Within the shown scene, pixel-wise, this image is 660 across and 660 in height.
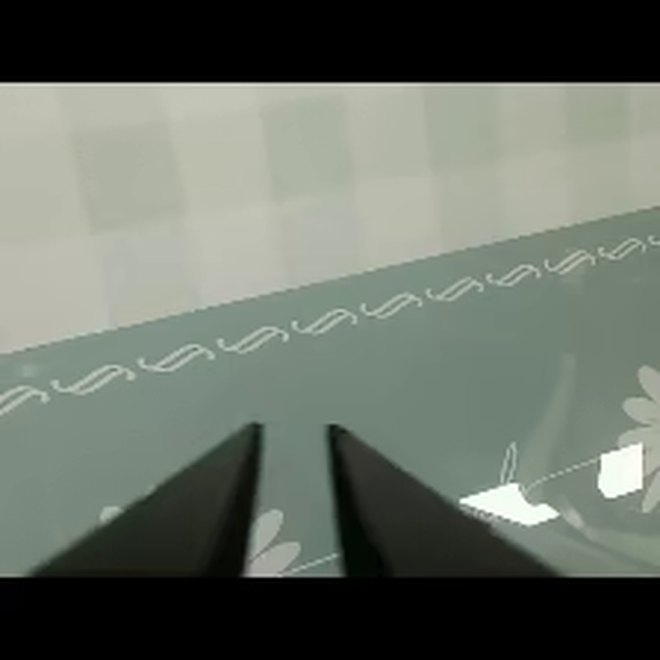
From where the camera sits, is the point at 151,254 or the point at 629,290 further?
the point at 629,290

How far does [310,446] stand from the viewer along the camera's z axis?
329mm

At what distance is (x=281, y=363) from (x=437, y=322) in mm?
81

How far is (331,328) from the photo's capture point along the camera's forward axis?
0.32 m

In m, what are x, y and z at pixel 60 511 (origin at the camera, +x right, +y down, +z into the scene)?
(-0.102, 0.070, 0.292)

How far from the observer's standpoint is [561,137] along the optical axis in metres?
0.35

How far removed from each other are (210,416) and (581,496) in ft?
0.72

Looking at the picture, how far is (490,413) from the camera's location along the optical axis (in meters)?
0.36

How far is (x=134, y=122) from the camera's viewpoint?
0.28 metres

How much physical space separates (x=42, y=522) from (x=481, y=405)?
0.700 ft

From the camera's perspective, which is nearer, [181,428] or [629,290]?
[181,428]

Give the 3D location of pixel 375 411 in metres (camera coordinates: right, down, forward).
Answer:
(0.033, 0.033, 0.339)

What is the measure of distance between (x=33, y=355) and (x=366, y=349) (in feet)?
0.48

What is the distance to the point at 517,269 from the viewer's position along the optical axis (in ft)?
1.16

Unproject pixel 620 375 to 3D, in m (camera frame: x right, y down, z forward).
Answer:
(0.173, 0.019, 0.390)

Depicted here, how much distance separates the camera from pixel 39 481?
287 mm

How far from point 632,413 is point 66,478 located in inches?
11.89

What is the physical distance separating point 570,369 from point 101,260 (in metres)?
0.25

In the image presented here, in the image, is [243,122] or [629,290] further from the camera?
[629,290]

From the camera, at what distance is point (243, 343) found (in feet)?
1.01

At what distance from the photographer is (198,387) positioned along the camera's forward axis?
11.99 inches
